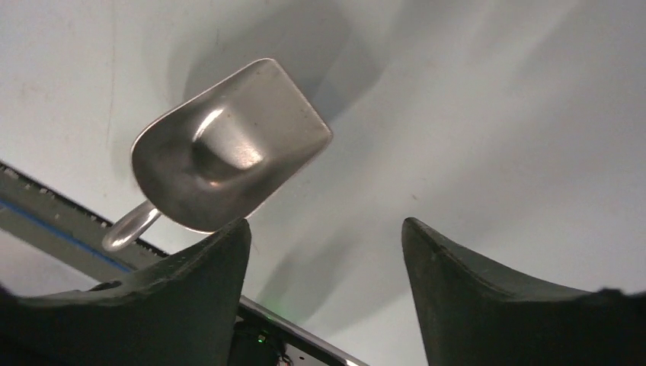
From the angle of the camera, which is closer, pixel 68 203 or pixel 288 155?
pixel 288 155

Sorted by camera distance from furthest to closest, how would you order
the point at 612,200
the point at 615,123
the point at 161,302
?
the point at 612,200
the point at 615,123
the point at 161,302

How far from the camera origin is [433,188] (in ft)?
0.682

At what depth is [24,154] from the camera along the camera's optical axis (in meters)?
0.300

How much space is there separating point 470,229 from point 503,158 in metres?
0.056

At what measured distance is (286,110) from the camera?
0.204 metres

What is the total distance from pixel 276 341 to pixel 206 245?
0.283 metres

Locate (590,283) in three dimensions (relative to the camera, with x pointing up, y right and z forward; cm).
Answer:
(-6.7, 17.7, 21.7)

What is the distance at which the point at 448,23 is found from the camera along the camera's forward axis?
15.5 cm

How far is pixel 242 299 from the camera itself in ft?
1.118

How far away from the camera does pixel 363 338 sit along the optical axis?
1.061 feet

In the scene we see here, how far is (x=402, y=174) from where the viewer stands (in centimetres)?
20.8

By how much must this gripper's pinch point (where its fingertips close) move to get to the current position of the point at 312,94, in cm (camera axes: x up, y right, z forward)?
(7.1, -0.7, 4.4)

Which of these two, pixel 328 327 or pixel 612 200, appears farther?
pixel 328 327

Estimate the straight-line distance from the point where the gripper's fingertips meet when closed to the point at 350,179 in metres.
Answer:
0.076

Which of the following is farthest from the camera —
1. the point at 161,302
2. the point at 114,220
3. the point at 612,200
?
the point at 114,220

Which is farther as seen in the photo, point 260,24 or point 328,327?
point 328,327

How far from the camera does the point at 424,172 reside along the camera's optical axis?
203 millimetres

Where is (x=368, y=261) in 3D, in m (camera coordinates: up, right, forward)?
(-0.062, 0.034, 0.260)

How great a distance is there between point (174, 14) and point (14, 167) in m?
0.264

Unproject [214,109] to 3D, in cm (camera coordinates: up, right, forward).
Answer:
(4.9, -7.3, 21.5)

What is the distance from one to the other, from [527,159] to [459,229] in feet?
0.206

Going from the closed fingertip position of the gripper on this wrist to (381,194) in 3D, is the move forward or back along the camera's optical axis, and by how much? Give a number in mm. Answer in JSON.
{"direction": "forward", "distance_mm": 72}

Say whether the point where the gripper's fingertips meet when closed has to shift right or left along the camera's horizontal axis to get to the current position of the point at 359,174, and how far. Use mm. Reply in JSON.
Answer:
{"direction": "right", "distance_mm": 23}

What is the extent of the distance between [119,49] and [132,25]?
2.2cm

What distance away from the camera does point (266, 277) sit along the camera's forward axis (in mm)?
308

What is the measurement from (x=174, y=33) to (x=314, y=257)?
0.189m
